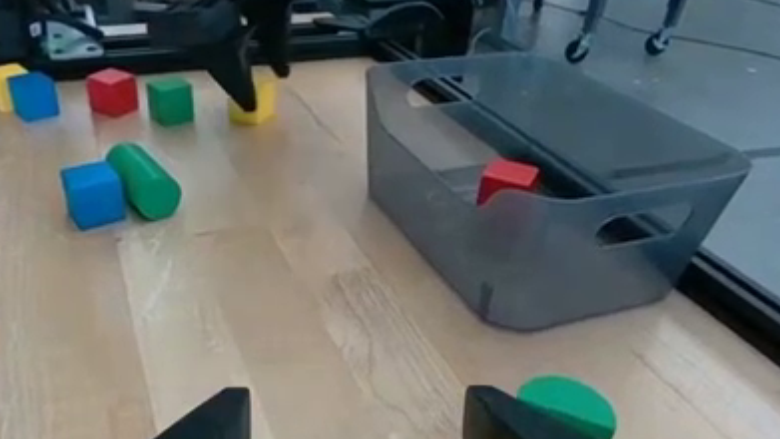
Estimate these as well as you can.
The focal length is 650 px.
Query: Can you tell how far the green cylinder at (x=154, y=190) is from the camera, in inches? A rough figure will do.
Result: 16 in.
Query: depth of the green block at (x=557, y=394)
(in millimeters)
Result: 260 mm.
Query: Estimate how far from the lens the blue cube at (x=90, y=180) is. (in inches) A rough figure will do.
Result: 16 in.
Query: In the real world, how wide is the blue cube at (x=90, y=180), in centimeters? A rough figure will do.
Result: 3 cm.
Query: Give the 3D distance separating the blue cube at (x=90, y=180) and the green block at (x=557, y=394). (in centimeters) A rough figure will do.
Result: 29 cm.
